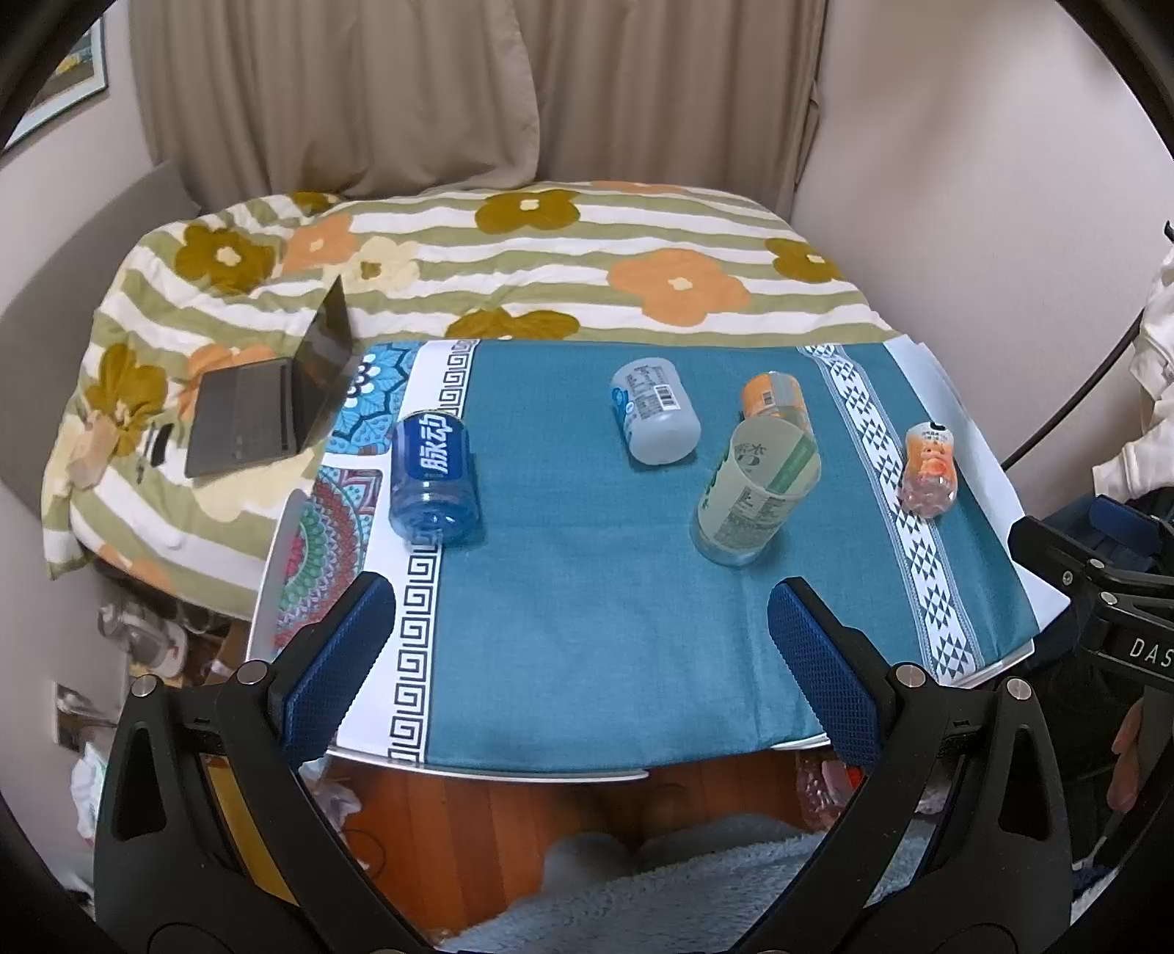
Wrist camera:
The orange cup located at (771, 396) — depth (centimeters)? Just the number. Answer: 36.6
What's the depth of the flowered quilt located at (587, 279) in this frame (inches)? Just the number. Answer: 34.2
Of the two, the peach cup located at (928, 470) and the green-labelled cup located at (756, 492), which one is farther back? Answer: peach cup
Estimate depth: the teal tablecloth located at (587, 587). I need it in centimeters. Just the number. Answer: 31.9
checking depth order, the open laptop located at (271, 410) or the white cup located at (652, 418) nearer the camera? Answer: white cup
